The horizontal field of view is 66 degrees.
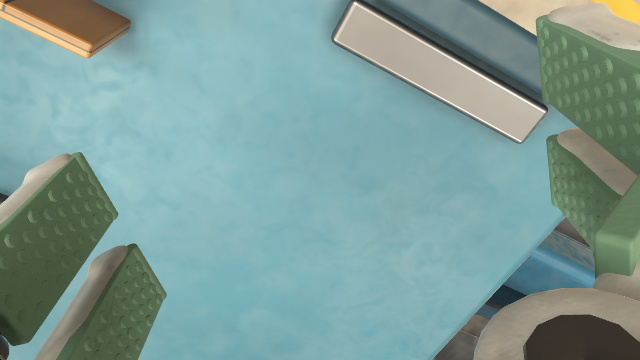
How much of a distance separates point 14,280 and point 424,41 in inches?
15.95

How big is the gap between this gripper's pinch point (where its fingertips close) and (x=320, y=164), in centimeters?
39.4

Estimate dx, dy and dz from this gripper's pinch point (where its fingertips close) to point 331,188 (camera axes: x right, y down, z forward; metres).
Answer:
(0.012, 0.010, 0.408)

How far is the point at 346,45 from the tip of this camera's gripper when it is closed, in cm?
33.8

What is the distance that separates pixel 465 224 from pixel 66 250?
501mm

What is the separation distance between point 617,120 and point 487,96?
40.1 cm

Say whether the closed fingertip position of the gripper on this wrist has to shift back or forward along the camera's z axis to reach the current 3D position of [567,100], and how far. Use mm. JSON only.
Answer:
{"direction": "back", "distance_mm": 26}

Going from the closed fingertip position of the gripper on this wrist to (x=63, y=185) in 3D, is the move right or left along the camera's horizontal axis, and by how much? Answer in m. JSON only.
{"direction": "left", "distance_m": 0.061}

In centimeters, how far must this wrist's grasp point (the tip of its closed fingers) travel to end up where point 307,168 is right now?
39.7

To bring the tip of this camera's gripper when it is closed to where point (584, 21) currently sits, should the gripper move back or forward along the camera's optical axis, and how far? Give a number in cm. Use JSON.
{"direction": "back", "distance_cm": 3.4}

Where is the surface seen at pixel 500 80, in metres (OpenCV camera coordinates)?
(0.169, -0.093, 0.463)

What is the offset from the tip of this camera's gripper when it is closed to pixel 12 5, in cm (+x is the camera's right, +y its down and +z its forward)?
(-22.5, -12.6, 23.2)

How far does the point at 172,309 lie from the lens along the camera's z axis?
0.625 metres

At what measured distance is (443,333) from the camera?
2.112 ft

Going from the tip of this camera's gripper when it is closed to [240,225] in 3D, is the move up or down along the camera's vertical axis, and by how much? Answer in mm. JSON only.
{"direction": "down", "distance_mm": 53}

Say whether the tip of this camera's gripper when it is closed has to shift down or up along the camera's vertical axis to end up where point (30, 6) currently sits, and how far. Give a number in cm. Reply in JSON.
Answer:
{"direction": "up", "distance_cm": 13.0}

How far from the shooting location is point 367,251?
22.80 inches

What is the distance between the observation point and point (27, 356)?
0.669m

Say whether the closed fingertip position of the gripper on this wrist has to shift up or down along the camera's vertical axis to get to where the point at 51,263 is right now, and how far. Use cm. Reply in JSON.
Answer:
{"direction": "down", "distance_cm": 1.9}

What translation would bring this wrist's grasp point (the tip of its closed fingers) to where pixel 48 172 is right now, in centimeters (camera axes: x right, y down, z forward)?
(-6.4, -0.1, -1.3)
